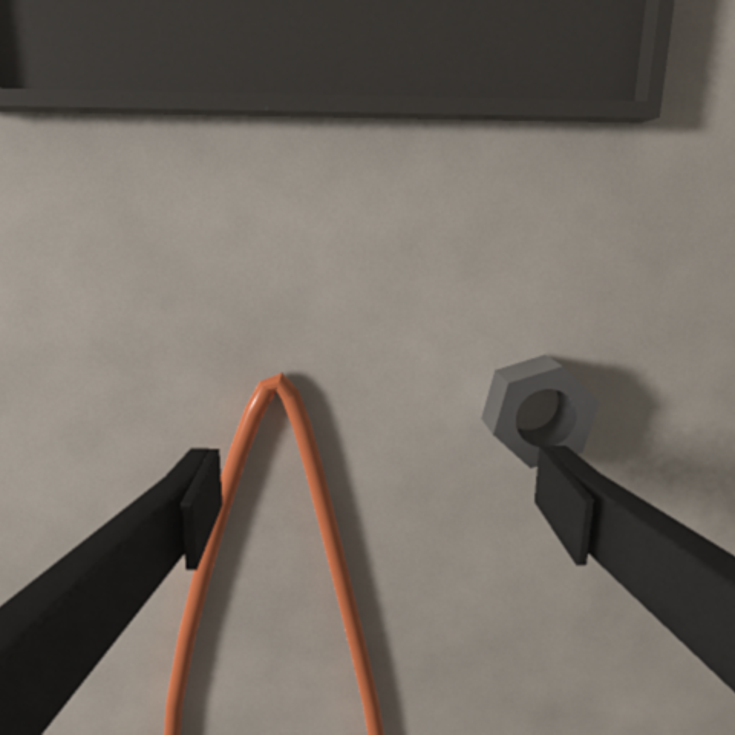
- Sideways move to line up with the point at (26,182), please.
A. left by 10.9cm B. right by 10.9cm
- A. left by 10.9cm
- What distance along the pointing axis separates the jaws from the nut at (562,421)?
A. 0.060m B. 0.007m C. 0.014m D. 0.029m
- A. 0.060m
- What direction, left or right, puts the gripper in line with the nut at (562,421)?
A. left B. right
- B. right
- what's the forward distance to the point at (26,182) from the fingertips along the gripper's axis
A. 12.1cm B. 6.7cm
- B. 6.7cm
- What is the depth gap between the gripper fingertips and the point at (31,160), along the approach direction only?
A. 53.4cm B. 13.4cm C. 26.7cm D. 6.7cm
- D. 6.7cm
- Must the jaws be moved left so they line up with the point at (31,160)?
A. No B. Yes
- B. Yes
